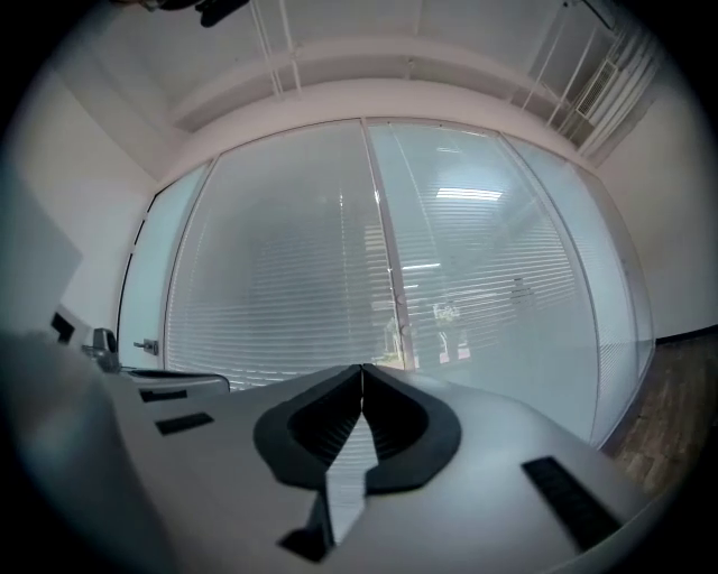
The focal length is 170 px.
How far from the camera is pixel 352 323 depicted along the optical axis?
558 millimetres

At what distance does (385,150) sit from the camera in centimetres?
79.3

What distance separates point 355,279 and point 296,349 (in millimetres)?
316

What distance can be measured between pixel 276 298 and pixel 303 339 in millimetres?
183

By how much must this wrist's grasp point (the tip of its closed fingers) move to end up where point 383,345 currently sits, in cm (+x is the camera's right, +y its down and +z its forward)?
(8.2, 14.9, 42.5)

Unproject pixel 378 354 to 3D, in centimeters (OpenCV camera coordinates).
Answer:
(6.0, 22.9, 52.2)

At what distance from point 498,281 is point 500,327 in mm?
182

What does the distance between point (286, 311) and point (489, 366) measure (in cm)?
75.6

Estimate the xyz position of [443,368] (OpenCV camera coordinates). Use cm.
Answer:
(27.7, 28.0, 49.6)

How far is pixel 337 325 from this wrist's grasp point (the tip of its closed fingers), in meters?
0.465

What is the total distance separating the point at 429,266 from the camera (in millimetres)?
600

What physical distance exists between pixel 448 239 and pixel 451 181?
0.367m

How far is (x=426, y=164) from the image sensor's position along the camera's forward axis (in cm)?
75.4

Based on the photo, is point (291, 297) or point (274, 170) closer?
point (291, 297)

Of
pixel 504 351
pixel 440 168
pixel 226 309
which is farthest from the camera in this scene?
pixel 440 168

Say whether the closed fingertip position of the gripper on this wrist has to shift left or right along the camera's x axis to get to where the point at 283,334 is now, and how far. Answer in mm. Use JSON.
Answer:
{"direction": "left", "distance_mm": 263}

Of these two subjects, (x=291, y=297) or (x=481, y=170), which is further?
(x=481, y=170)

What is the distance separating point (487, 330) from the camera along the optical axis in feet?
1.708

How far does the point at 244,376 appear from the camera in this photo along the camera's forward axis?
51.0cm

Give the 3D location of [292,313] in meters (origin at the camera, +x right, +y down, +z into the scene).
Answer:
(-0.241, 0.104, 0.574)

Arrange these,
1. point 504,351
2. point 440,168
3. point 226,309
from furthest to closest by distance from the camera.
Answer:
1. point 440,168
2. point 226,309
3. point 504,351

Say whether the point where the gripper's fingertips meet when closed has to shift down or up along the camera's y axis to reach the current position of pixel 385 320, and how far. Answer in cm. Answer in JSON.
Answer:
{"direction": "down", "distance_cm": 6.7}

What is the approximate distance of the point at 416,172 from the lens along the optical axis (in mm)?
737

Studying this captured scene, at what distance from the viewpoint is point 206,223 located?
2.364 feet

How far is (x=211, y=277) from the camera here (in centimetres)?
62.8

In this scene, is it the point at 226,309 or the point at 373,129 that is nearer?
the point at 226,309

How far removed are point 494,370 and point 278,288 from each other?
84.8 centimetres
